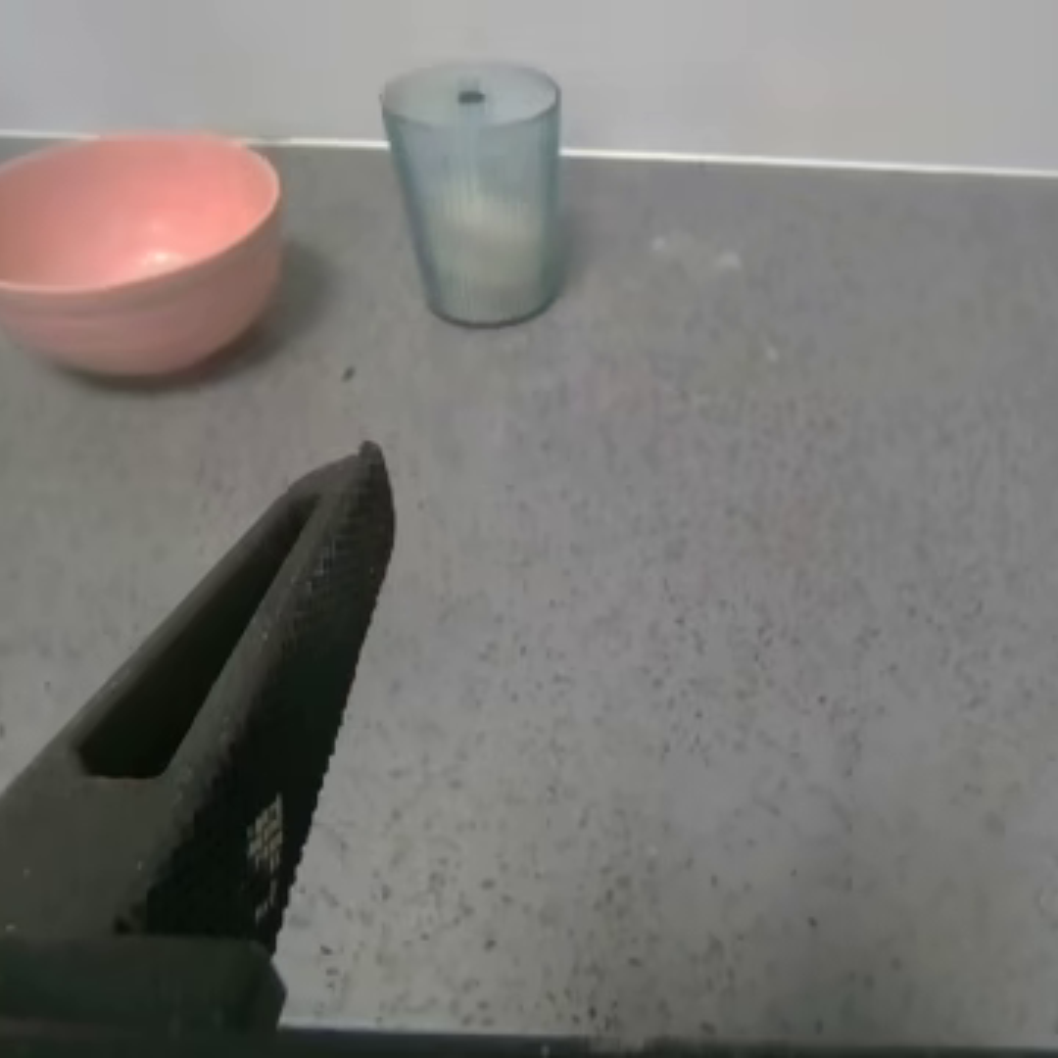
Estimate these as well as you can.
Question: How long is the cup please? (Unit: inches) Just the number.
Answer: 5.1

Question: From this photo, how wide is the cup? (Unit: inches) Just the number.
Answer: 2.9

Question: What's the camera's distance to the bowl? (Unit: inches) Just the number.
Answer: 19.1

